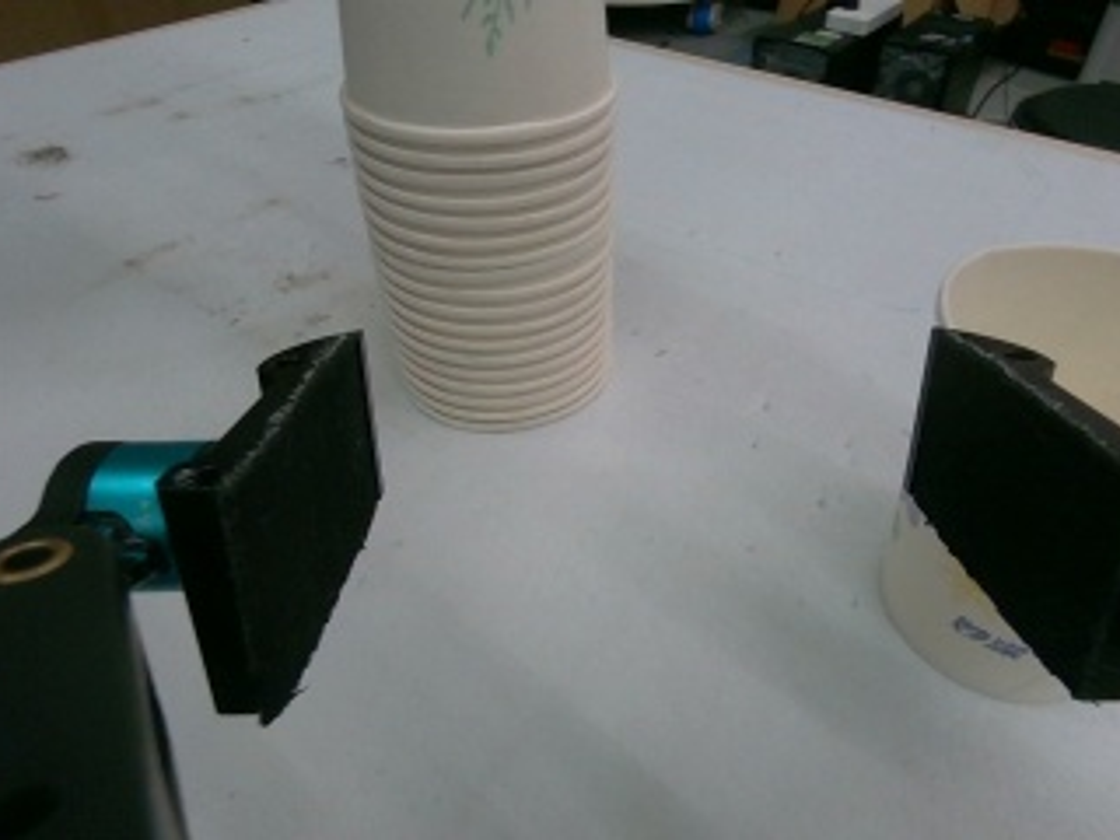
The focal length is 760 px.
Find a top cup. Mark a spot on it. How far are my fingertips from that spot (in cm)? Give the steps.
Where the fingertips would meet: at (644, 463), depth ≈ 11.2 cm
Top cup: at (463, 61), depth ≈ 16.7 cm
Forward = object depth - fingertip depth = 16.7 - 11.2 = 5.5 cm
Right of the fingertips ≈ -3.5 cm
Down from the fingertips ≈ -8.5 cm
Distance = √(forward² + right² + down²) = √(5.5² + (-3.5)² + (-8.5)²) = 10.7 cm
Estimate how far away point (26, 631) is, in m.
0.058
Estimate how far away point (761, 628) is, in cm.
18.5
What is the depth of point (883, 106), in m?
0.440
